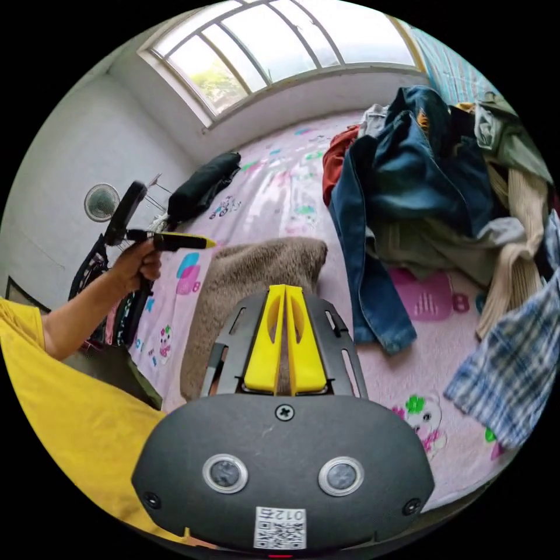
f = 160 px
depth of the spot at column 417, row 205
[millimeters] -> 205mm.
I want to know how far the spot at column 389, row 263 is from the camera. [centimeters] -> 29.5cm.
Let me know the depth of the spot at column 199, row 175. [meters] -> 0.849m.
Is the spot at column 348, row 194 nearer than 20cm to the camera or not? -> No.
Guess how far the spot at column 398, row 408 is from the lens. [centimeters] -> 18.4cm.
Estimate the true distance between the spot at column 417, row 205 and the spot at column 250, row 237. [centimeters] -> 47.0cm.
